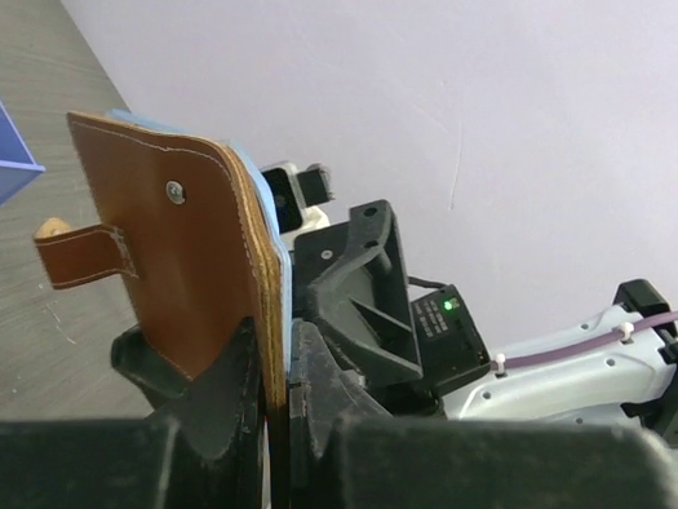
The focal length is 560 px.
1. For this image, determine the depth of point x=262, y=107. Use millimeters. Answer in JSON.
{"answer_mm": 781}
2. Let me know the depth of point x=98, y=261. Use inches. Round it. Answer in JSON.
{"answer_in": 7}
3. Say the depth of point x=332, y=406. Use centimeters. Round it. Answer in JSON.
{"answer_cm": 9}
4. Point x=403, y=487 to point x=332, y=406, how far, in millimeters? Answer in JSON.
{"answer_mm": 56}
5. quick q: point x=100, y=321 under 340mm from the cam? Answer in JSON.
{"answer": false}
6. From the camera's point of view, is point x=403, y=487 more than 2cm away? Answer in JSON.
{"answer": true}
